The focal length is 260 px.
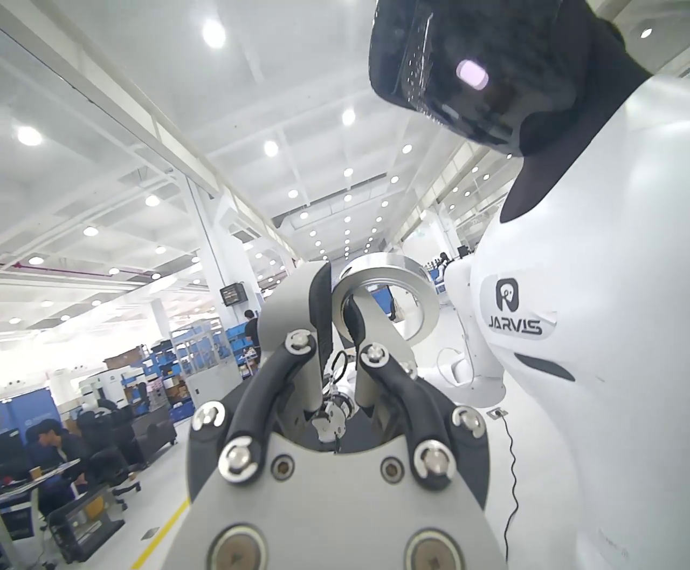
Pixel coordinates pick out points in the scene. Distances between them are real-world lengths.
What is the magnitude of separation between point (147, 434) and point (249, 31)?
18.931 feet

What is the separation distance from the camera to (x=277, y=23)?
326.6cm

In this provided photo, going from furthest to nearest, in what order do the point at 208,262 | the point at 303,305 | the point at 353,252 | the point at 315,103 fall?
1. the point at 353,252
2. the point at 208,262
3. the point at 315,103
4. the point at 303,305

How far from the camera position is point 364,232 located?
27.407 feet

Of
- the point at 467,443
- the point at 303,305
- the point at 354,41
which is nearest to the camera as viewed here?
the point at 467,443

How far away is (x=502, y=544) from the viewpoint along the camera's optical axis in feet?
3.307

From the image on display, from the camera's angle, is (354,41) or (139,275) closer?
(354,41)

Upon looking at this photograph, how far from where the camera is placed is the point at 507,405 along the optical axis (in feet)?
6.392

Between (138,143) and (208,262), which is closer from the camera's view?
(138,143)

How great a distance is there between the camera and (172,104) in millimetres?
3735

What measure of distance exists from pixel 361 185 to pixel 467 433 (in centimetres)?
847.2

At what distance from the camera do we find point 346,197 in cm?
798.8

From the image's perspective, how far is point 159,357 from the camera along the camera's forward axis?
6041mm

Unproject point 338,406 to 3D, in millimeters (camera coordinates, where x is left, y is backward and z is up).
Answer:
(-3, -551, -254)

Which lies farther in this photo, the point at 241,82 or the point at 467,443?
the point at 241,82

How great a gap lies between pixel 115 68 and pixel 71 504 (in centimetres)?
483.5

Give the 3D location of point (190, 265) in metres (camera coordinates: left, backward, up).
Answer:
(4.070, -7.084, 0.642)

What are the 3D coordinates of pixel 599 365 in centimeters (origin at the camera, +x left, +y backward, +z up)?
(-18.0, -16.5, -5.3)

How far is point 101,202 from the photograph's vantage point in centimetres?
457.7

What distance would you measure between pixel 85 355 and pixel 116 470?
171.96 inches

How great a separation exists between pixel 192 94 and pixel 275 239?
4.184 meters

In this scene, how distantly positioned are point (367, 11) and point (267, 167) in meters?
3.444

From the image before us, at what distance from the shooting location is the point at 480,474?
0.060 m
